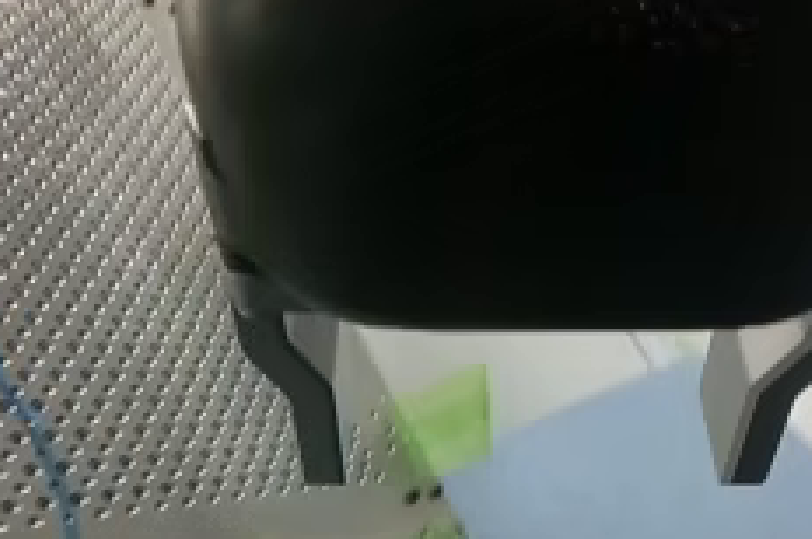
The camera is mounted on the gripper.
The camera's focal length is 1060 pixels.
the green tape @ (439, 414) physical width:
0.067 m
